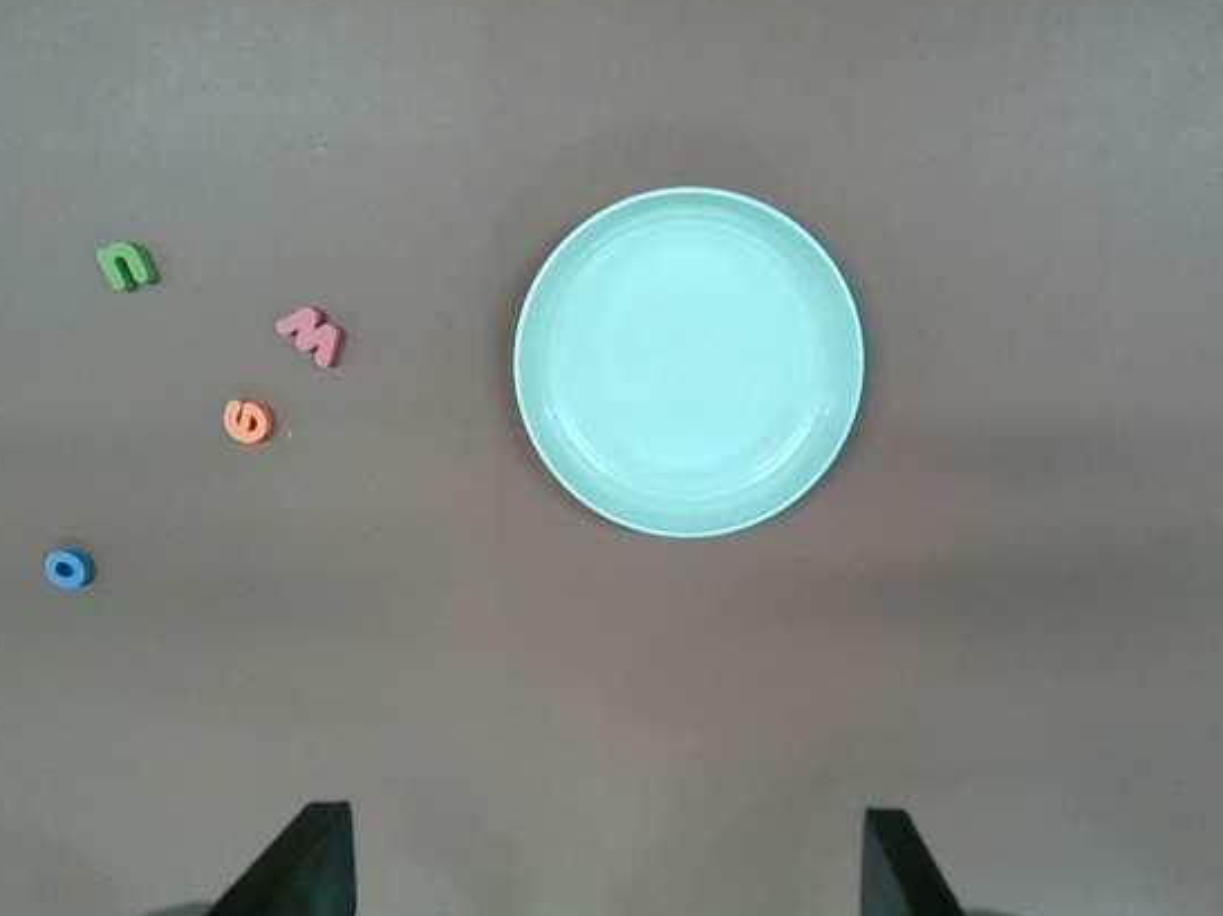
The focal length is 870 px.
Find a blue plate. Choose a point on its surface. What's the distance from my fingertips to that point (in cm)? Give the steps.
Where the fingertips would meet: at (616, 827), depth ≈ 16.4 cm
Blue plate: at (691, 350), depth ≈ 50.9 cm
Forward = object depth - fingertip depth = 50.9 - 16.4 = 34.5 cm
Right of the fingertips ≈ 2.1 cm
Down from the fingertips ≈ -15.4 cm
Straight-line distance = √(forward² + right² + down²) = √(34.5² + 2.1² + (-15.4)²) = 37.8 cm
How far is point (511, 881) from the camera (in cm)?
63.2
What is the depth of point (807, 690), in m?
0.58
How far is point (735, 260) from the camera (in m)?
0.49
